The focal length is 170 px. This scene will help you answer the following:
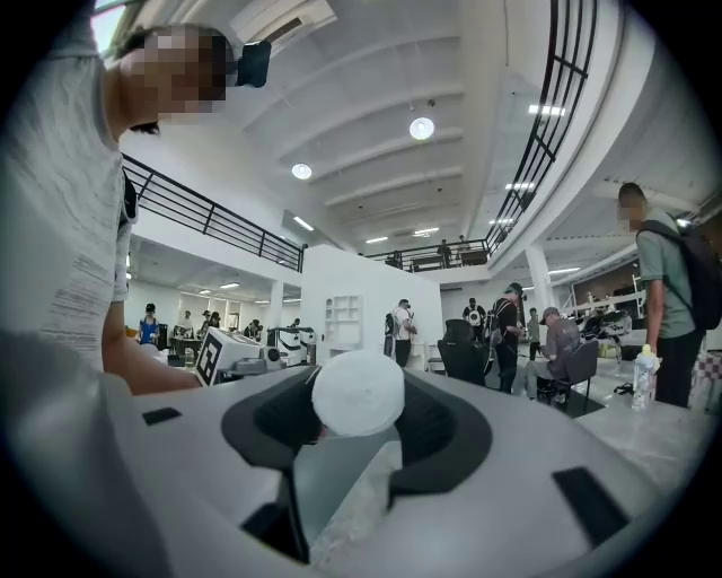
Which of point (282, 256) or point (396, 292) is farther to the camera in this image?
point (282, 256)

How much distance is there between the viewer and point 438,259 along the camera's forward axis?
509.3cm

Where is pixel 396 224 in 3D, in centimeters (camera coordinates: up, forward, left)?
(279.9, 747.4, -171.9)

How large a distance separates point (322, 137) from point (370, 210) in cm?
342.8

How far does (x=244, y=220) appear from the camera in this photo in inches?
133.53

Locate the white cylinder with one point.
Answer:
[358, 394]

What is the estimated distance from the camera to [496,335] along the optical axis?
149.5 cm

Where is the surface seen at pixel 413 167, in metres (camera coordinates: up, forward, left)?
(3.751, 4.669, -1.736)

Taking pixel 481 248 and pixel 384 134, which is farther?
pixel 481 248

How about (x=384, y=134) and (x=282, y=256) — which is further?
(x=282, y=256)

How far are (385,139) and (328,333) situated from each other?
5441mm

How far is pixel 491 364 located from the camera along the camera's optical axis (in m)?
1.478

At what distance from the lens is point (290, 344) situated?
3354 mm

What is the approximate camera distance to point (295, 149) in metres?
3.943

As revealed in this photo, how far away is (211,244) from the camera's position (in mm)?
2728

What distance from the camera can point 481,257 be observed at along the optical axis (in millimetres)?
4404

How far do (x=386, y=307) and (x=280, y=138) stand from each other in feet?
17.326

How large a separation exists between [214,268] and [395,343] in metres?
4.538
